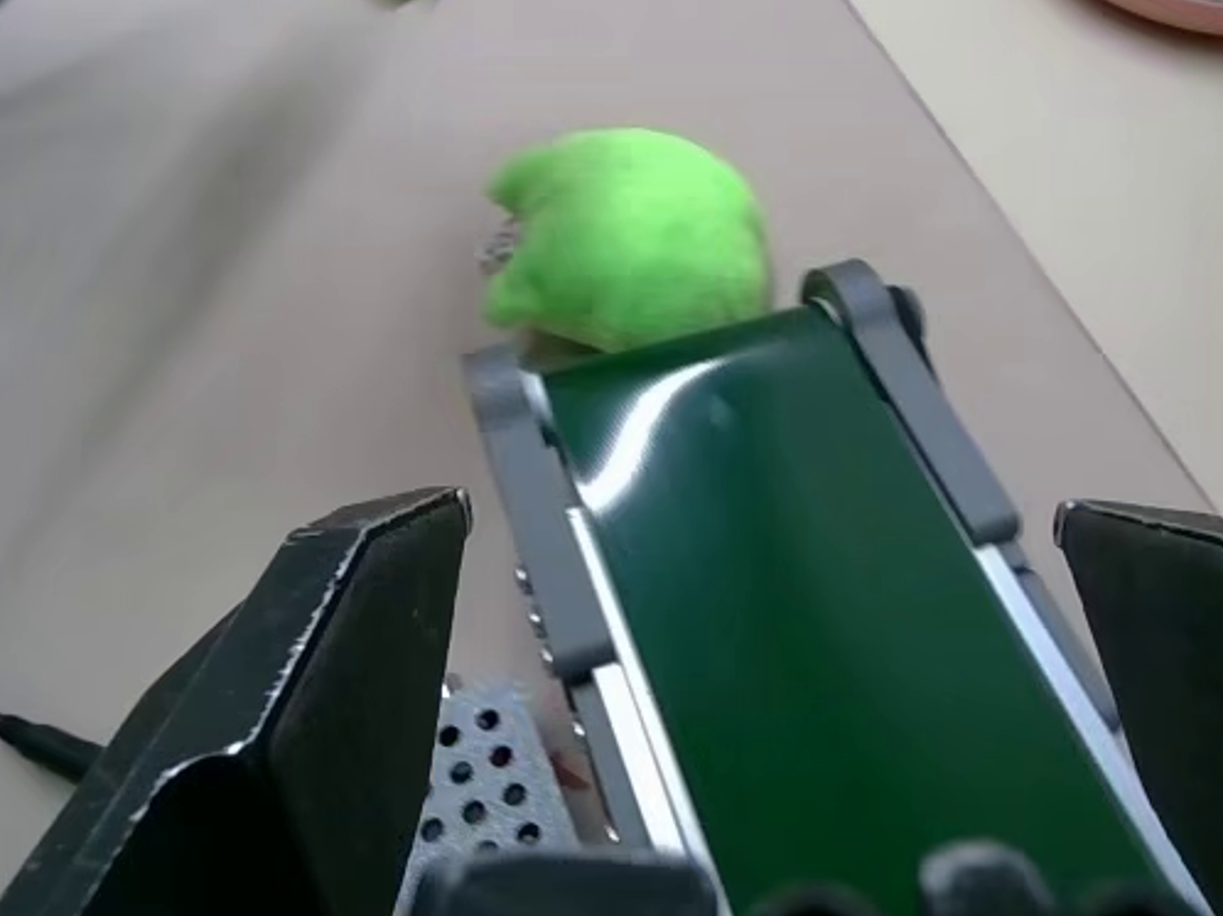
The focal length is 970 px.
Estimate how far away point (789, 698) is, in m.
0.20
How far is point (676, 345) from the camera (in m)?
0.26
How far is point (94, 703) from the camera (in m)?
0.26
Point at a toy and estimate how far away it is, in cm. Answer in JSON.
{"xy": [637, 249], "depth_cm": 30.1}
